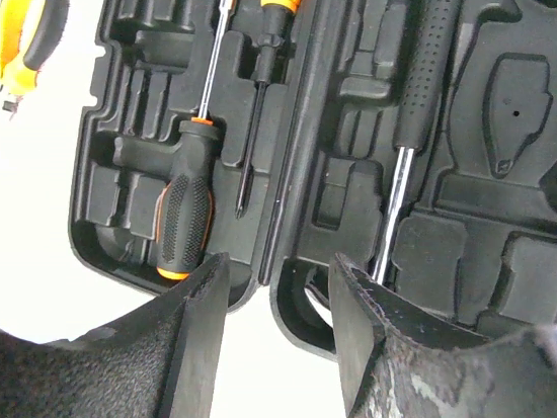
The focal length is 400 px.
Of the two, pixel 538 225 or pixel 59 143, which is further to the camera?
pixel 59 143

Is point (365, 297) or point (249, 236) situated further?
point (249, 236)

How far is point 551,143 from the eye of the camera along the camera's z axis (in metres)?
0.184

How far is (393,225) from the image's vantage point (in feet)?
0.660

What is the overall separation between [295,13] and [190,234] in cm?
13.8

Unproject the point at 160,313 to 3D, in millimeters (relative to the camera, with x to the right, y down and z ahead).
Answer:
(-26, 23, 87)

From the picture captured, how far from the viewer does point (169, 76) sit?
0.821ft

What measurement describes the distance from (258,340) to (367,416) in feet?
0.584

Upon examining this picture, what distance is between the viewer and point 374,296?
0.323ft

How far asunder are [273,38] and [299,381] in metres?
0.203

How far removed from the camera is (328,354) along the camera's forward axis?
20.3cm

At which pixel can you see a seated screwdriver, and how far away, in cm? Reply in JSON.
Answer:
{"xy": [187, 207], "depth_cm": 23.0}

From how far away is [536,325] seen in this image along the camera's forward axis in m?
0.177

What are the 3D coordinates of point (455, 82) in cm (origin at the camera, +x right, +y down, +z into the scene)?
(9.0, -6.4, 20.1)

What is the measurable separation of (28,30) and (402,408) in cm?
39.1

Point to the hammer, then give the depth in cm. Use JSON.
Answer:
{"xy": [413, 96], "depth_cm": 20.0}

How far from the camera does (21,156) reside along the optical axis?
12.86 inches

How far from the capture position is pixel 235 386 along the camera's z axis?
0.847ft

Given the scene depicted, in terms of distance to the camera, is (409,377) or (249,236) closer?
(409,377)
